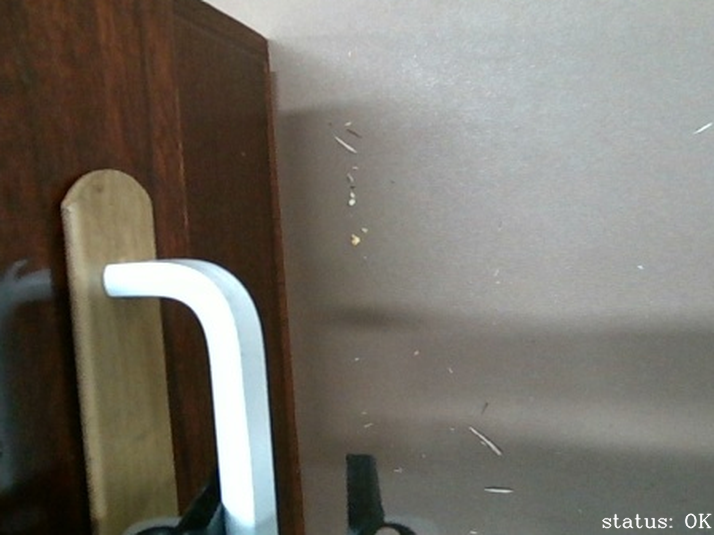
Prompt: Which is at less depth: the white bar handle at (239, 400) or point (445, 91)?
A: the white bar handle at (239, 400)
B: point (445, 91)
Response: A

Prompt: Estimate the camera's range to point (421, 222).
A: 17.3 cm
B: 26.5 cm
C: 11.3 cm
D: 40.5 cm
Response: B

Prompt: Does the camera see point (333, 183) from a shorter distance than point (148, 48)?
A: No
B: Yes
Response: A

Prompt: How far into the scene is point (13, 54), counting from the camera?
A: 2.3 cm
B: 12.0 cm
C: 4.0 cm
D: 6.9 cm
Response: B

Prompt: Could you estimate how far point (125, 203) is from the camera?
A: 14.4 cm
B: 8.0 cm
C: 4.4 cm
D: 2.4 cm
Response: A

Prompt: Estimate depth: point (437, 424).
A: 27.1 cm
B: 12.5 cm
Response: A

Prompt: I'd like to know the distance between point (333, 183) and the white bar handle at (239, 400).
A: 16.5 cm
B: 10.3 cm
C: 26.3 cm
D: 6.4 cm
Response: A

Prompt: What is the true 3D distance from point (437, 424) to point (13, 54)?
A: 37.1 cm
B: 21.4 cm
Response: B

